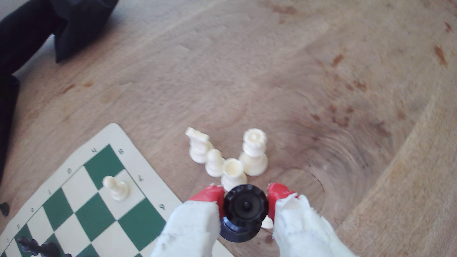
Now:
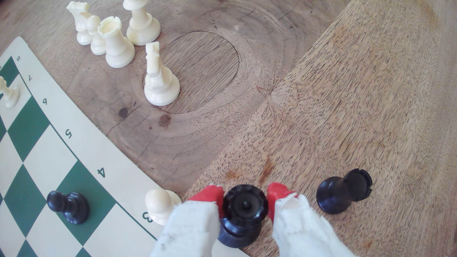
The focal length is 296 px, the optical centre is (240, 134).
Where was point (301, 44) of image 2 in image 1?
[368, 182]
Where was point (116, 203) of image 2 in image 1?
out of view
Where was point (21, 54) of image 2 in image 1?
[124, 148]
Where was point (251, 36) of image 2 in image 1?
[334, 176]
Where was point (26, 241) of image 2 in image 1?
out of view
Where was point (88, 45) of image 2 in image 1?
[203, 164]
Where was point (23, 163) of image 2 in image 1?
[142, 252]
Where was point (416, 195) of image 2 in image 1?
out of view
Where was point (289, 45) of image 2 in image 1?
[359, 183]
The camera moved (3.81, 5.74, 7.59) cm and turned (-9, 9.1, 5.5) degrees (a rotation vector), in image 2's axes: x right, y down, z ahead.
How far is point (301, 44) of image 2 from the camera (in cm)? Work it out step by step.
Match in image 1: (368, 182)
Lens distortion: too large to triangulate
Depth by eye ≈ 19.2 cm
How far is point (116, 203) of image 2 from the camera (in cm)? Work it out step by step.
Match in image 1: out of view, so can't triangulate
Depth by eye ≈ 14.5 cm
